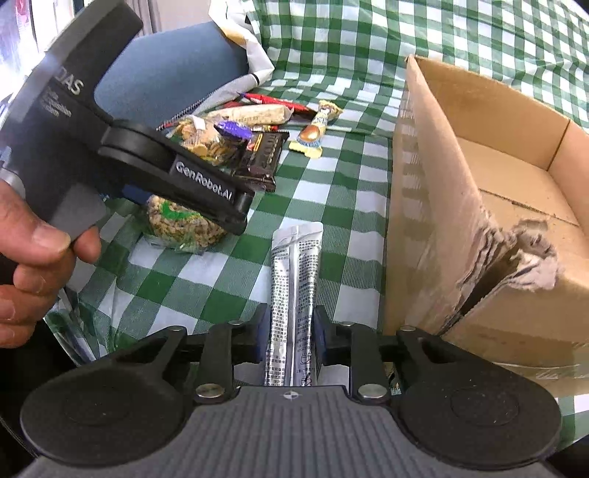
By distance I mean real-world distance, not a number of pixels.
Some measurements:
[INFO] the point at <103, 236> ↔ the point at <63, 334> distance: 0.10 meters
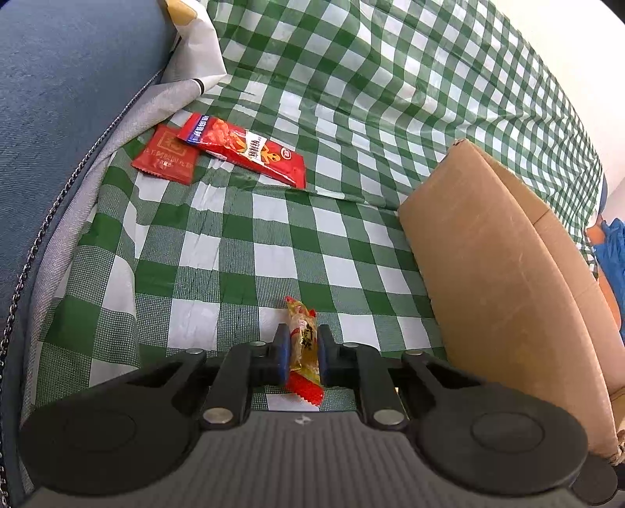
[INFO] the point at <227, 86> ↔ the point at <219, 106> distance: 0.10 meters
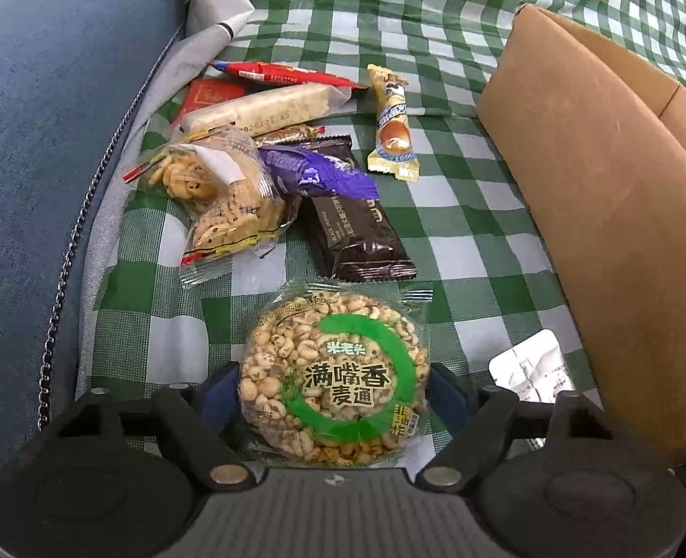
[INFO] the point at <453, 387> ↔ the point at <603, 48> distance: 0.36 meters
